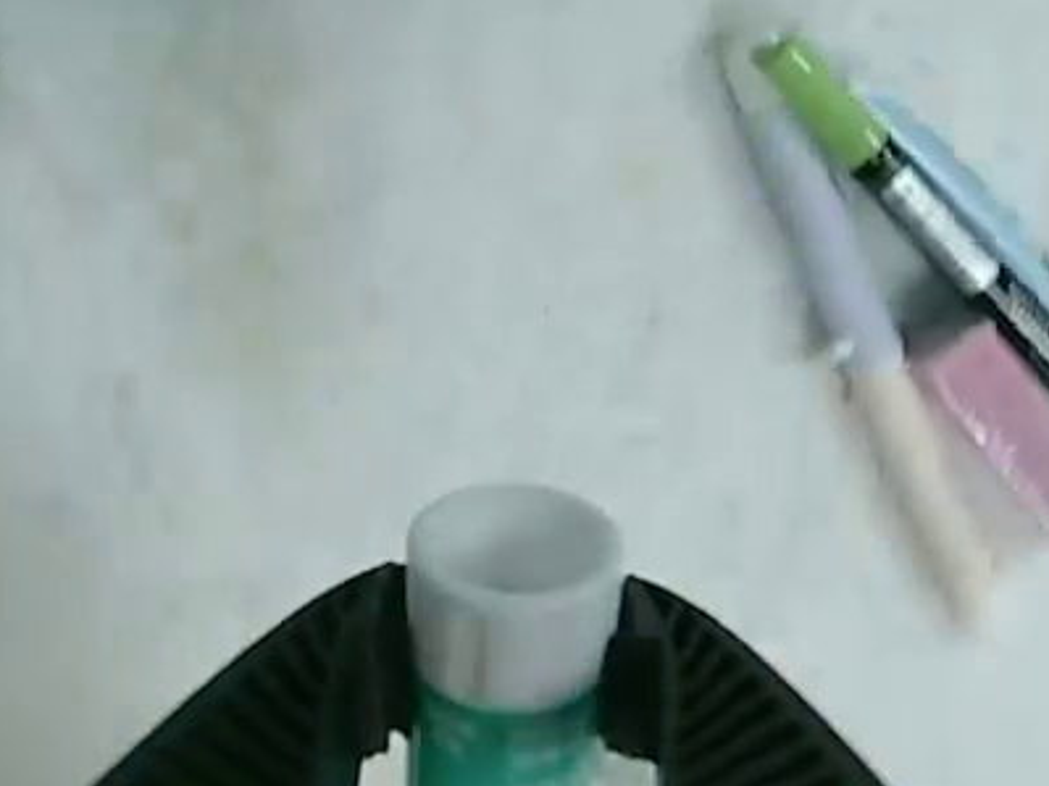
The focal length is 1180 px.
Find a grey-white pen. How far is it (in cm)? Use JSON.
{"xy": [805, 201], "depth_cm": 23.0}
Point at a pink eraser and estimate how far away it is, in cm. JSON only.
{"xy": [974, 374], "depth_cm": 24.0}
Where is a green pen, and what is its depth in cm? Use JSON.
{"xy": [853, 135], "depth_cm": 21.9}
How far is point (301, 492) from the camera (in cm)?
24.5
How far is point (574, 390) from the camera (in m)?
0.242
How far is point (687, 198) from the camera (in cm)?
23.1
